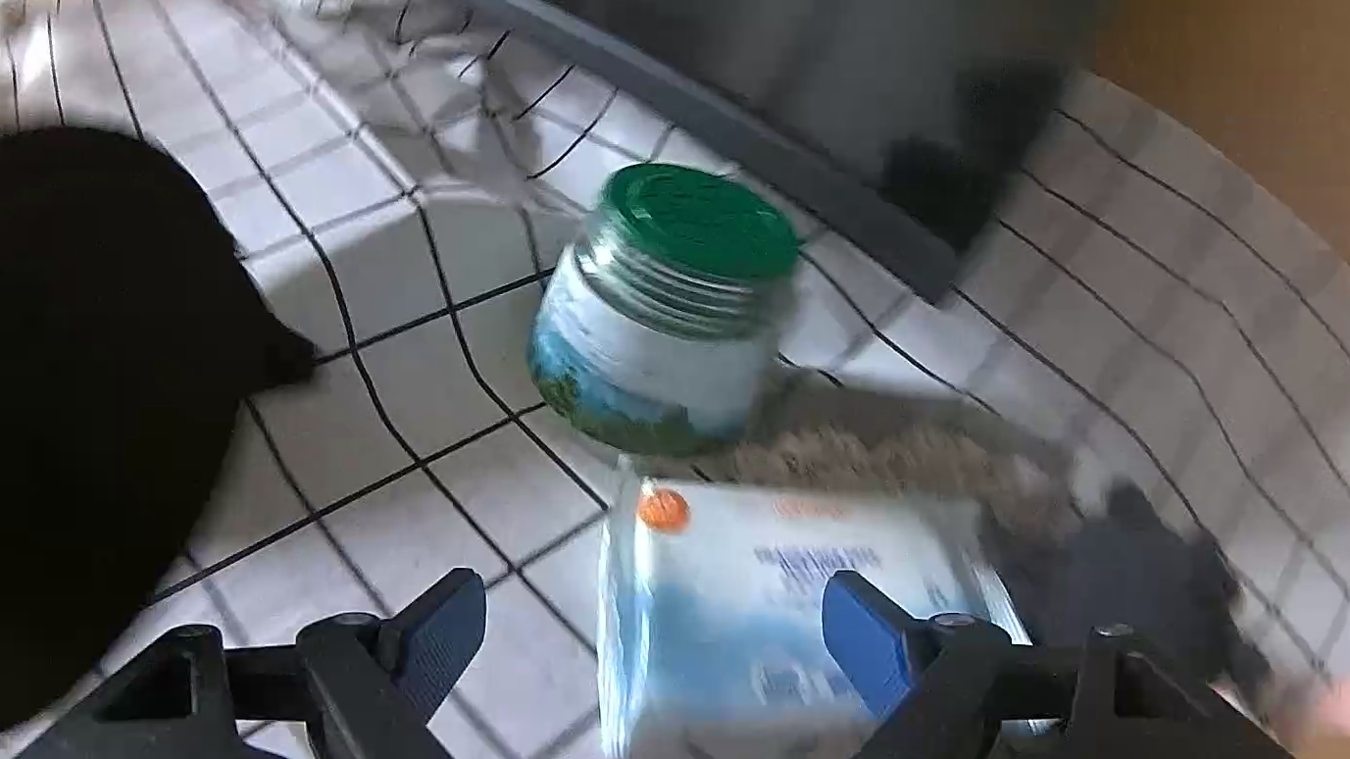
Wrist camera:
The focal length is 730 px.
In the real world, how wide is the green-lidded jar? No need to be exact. 7 cm.
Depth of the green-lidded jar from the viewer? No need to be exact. 21 cm.
